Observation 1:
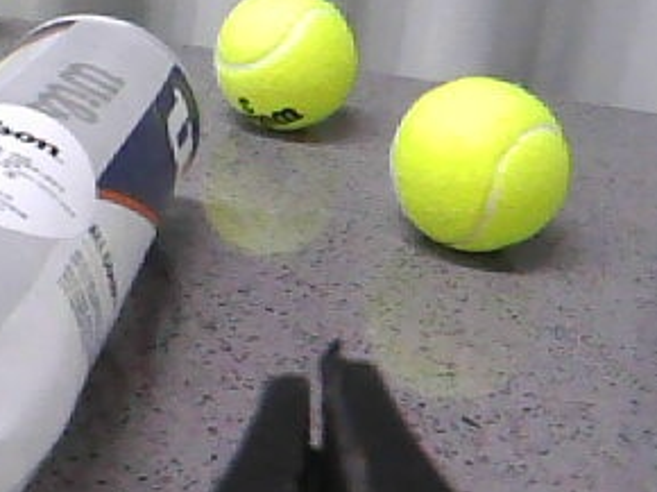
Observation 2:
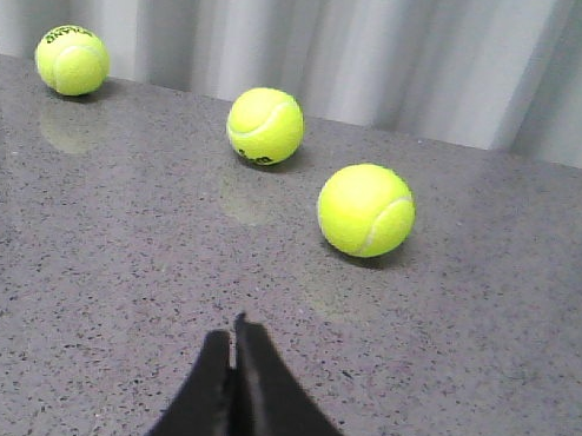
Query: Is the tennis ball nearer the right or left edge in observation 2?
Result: Left
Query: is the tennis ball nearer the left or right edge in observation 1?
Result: Right
